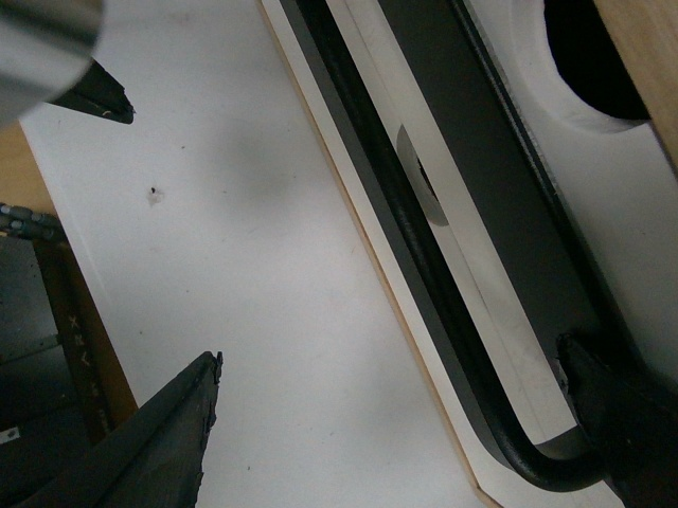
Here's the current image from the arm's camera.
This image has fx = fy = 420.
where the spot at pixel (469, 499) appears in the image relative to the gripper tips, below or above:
below
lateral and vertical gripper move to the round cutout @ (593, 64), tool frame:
1.6 in to the right and 2.5 in up
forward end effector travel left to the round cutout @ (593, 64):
0.4 in
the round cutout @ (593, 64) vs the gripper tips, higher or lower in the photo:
higher
